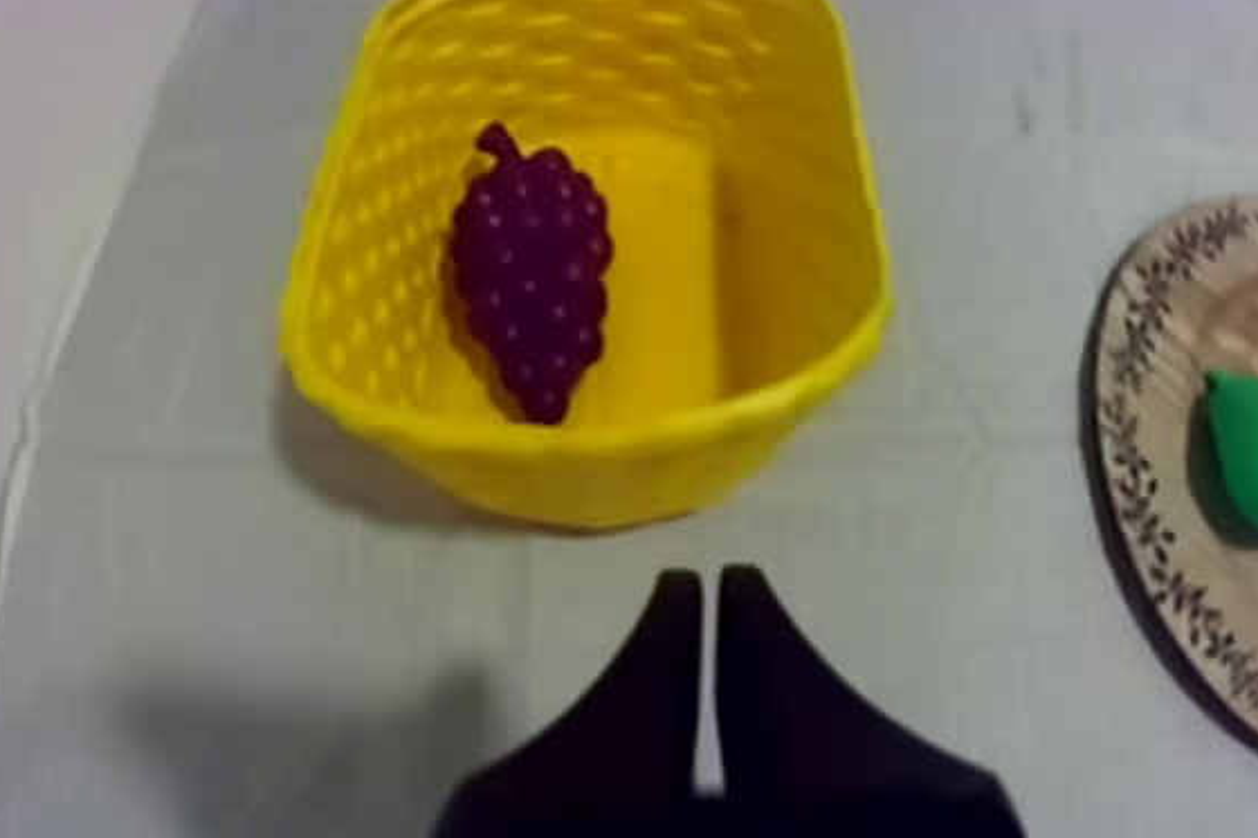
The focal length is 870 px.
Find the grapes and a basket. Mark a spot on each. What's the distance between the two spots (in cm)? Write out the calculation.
Grapes: pixel (531, 263), depth ≈ 33.6 cm
Basket: pixel (607, 477), depth ≈ 25.8 cm
Gap across the image ≈ 8.8 cm
Depth gap = 33.6 - 25.8 = 7.8 cm
Total distance = √(gap across the image² + depth gap²) = √(8.8² + 7.8²) = 11.8 cm
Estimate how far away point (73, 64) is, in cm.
37.2
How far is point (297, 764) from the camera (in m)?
0.298
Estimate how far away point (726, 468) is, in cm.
28.0
